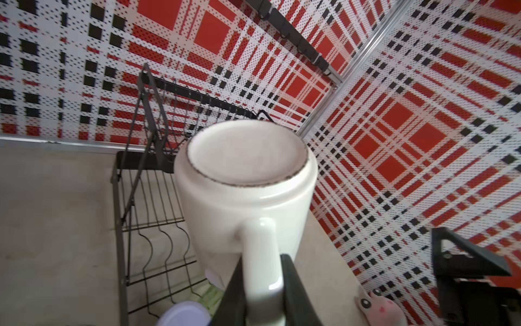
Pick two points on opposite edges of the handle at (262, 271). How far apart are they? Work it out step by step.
Real size ≈ 1.5 cm
Edges: (242, 273), (282, 270)
Apparent size = sqrt((282 - 242)^2 + (273 - 270)^2) = 40 px
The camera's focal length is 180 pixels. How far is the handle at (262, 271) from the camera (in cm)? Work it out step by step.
Distance = focal length * real size / apparent size = 180 * 1.5 / 40 = 6.8 cm
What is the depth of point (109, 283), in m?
0.298
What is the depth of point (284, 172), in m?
0.091
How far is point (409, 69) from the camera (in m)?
0.644
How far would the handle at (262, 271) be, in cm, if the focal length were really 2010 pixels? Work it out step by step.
Distance = focal length * real size / apparent size = 2010 * 1.5 / 40 = 75.4 cm
